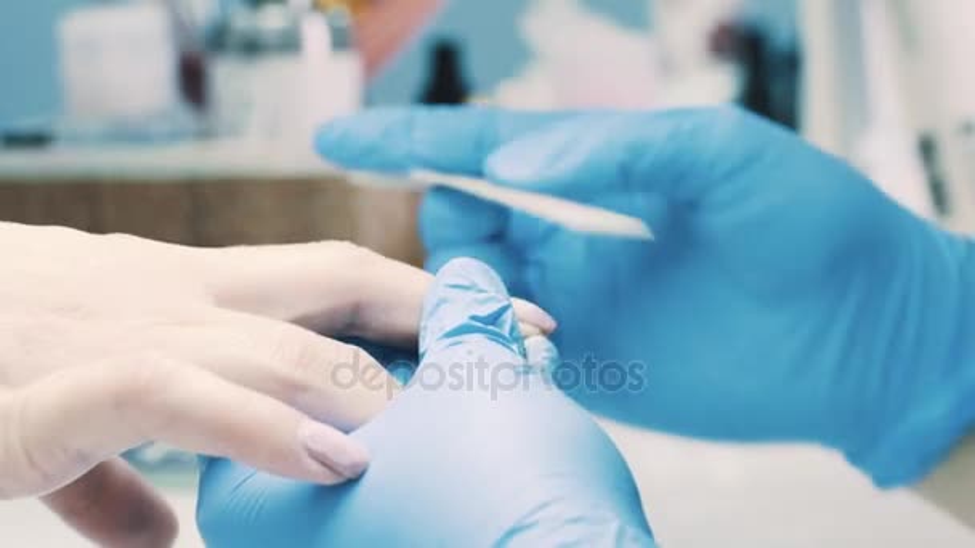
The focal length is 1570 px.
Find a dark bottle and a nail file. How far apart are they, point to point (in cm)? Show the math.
Dark bottle: pixel (445, 76), depth ≈ 81.5 cm
Nail file: pixel (521, 202), depth ≈ 48.4 cm
Offset in the image plane ≈ 8.7 cm
Depth offset = 81.5 - 48.4 = 33.1 cm
Straight-line distance = sqrt(offset in the image plane^2 + depth offset^2) = sqrt(8.7^2 + 33.1^2) = 34.2 cm
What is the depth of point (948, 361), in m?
0.570
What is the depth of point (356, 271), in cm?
42.4
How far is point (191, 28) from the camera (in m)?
0.807
